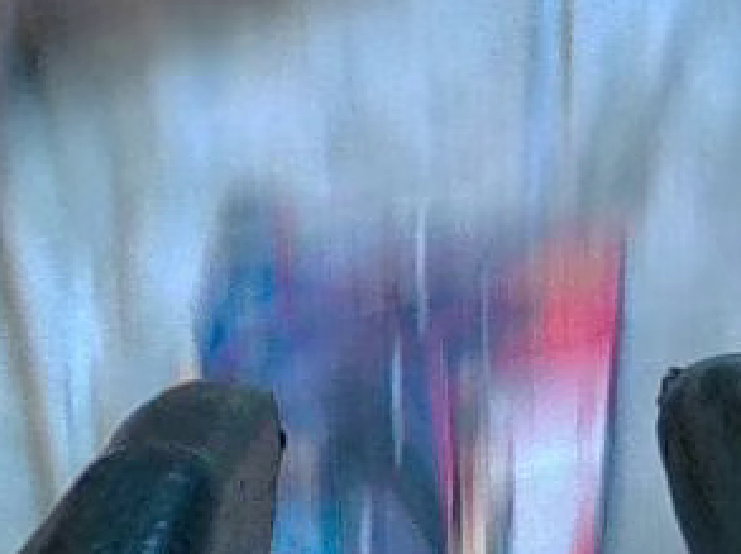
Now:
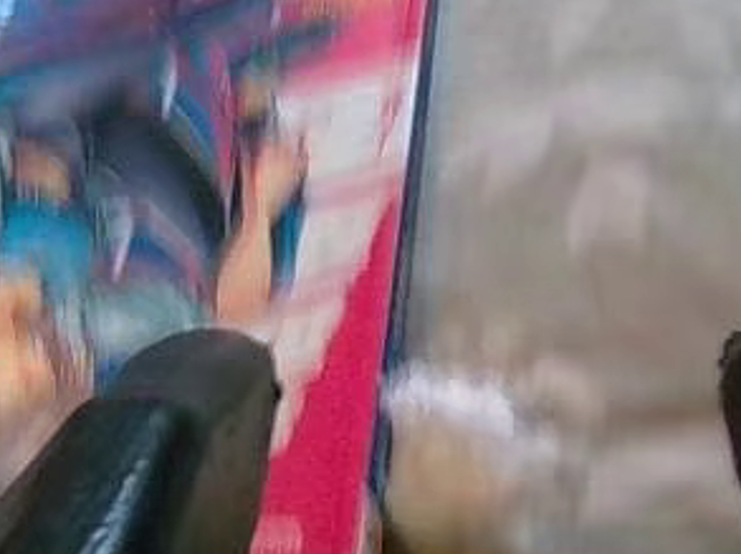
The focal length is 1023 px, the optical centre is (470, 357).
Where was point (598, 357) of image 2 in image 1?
out of view
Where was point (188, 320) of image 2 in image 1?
out of view
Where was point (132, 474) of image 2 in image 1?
on the gripper
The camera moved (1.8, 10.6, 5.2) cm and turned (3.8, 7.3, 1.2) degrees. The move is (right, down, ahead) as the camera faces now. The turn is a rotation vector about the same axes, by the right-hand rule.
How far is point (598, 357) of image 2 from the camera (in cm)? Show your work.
In image 1: out of view, so can't triangulate
Depth by eye: about 23.5 cm
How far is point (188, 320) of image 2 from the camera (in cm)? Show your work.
In image 1: out of view, so can't triangulate
Depth by eye: about 23.6 cm
